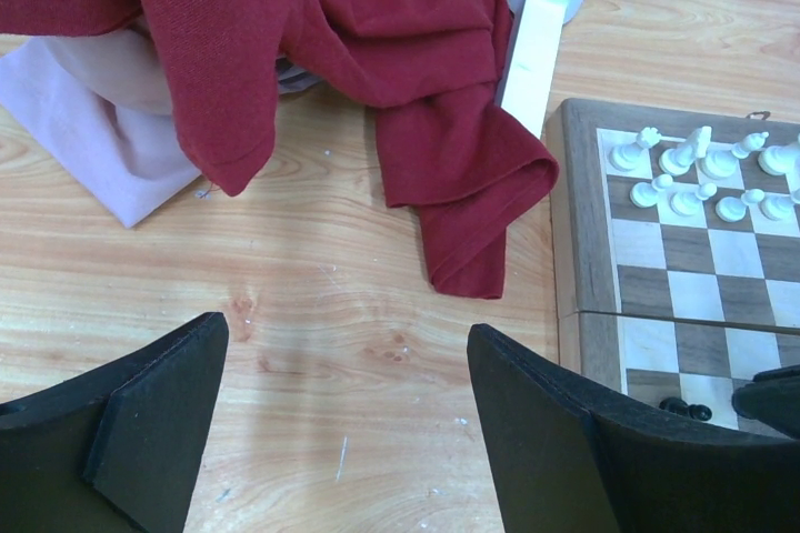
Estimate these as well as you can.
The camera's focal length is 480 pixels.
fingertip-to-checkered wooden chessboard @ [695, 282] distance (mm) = 239
